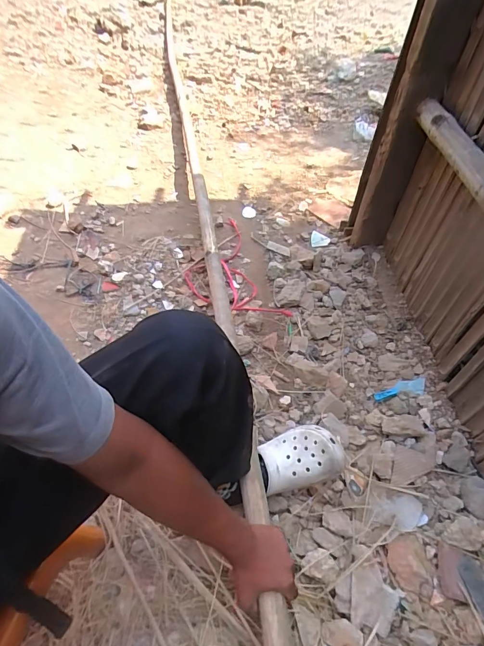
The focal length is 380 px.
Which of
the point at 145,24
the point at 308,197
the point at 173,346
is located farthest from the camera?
the point at 145,24

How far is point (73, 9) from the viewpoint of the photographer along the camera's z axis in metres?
2.086

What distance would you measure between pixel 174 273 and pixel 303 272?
376 mm

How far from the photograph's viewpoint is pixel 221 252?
3.777 feet

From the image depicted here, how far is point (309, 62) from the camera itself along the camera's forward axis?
1.846 metres

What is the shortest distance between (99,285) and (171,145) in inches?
24.38

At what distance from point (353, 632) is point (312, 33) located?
103.38 inches

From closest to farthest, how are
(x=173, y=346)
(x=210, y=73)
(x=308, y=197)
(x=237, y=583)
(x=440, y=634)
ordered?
(x=173, y=346)
(x=237, y=583)
(x=440, y=634)
(x=308, y=197)
(x=210, y=73)

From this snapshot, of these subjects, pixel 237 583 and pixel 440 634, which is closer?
pixel 237 583

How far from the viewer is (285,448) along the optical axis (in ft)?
2.258

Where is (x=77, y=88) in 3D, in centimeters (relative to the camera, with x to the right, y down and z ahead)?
(-71.3, -101.2, 163.4)

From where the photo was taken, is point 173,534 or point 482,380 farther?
point 482,380

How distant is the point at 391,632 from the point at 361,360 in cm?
51.9

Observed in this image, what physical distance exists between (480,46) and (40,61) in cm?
185.4

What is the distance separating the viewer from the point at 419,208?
990mm

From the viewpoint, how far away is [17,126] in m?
1.450

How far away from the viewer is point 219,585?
2.061ft

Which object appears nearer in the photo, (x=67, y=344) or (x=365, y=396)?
(x=365, y=396)

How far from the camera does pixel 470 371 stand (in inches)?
30.88

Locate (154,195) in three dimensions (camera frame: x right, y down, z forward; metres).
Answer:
(-0.299, -0.435, 1.286)

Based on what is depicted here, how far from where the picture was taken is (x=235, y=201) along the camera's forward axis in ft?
4.228

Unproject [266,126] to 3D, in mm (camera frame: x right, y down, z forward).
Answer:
(100, -811, 1559)

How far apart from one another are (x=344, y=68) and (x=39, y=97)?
1.481 metres
